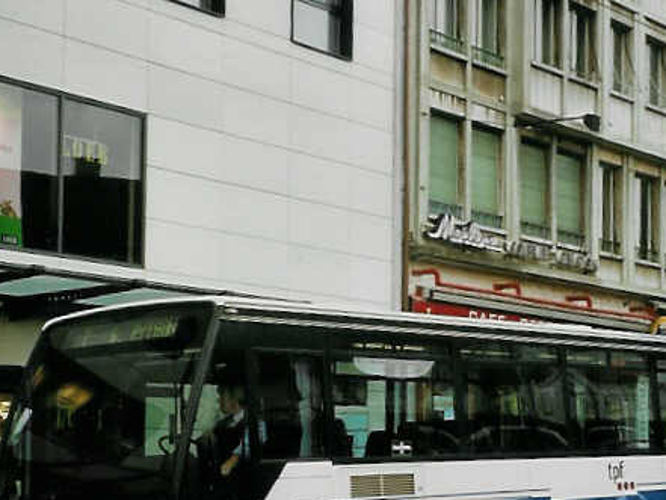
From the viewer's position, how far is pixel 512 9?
106 ft

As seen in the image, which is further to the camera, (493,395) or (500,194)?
(500,194)

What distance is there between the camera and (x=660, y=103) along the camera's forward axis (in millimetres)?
37668

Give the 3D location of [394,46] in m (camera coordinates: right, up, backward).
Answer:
(1.05, 3.46, -28.92)

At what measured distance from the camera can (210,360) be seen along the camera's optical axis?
1207 cm

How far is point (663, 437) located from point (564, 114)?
17.6 m

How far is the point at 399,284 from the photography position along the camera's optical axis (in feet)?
93.1

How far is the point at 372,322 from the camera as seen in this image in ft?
44.6

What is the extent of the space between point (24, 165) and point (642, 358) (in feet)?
29.0

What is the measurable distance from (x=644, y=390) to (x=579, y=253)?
17187 mm

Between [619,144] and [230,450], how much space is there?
2462cm

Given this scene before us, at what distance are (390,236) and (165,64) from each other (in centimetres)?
607

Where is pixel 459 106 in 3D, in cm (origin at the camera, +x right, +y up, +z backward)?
(229, 259, -3068)

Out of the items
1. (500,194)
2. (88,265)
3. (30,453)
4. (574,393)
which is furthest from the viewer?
(500,194)

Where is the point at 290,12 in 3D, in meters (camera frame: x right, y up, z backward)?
(-0.65, 3.63, -26.20)

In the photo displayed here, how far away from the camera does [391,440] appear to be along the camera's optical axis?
44.4ft

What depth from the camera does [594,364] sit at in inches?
630

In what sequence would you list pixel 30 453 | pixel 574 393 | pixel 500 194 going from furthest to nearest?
pixel 500 194, pixel 574 393, pixel 30 453

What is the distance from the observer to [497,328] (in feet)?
49.0

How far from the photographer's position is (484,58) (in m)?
31.8

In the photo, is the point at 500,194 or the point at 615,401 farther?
the point at 500,194

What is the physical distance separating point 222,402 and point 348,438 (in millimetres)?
1391

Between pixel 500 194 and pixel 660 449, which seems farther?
pixel 500 194
